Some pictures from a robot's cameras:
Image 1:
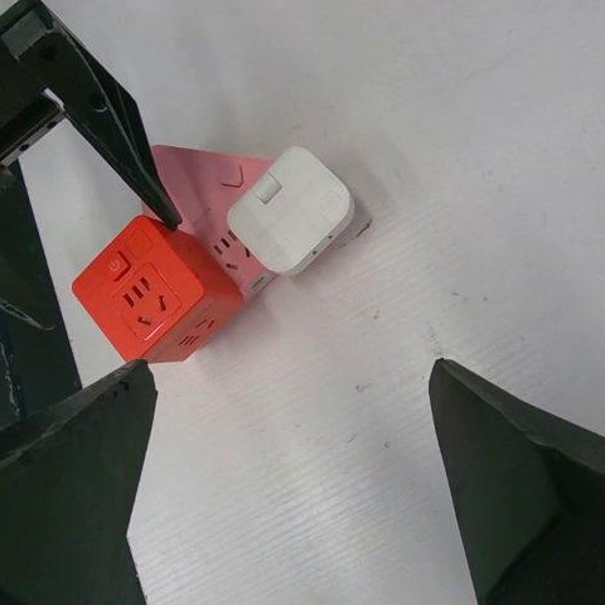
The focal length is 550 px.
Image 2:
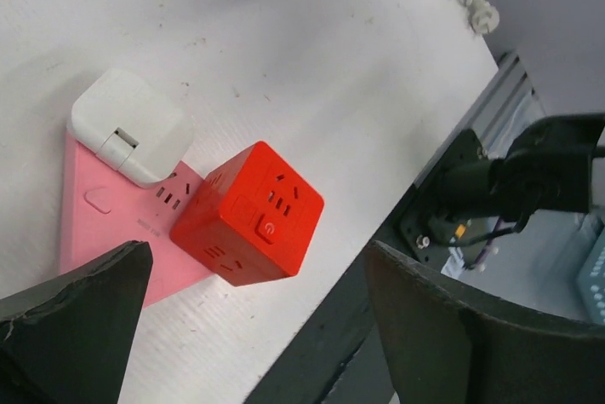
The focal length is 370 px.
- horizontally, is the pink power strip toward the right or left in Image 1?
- Left
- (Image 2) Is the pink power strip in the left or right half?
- Left
